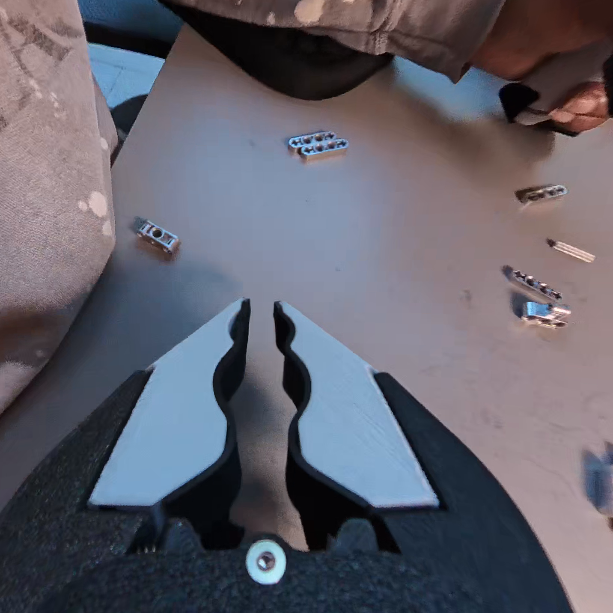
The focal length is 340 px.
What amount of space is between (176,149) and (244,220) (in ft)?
0.208

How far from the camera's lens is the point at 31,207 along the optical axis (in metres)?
0.122

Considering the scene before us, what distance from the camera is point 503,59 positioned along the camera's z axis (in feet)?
0.746

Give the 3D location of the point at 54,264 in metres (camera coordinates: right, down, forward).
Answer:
(-0.103, -0.017, 0.131)

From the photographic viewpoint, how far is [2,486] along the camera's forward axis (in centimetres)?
12.0

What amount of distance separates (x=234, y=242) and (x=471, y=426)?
6.07 inches

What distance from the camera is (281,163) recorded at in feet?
0.726

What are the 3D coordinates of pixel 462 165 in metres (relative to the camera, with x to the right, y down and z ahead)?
(0.098, -0.090, 0.251)

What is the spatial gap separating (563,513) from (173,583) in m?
0.193

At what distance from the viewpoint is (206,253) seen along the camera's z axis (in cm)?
18.5

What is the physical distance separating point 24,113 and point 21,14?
30 millimetres

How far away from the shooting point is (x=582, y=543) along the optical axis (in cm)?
16.3

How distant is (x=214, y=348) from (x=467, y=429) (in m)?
0.137

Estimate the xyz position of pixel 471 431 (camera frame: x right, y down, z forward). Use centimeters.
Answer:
(7.9, 6.3, 17.5)

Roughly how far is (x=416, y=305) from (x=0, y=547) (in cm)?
19.0

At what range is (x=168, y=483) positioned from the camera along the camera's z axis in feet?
0.199

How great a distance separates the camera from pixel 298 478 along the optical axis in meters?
0.069

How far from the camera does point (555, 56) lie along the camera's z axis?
21.9 centimetres
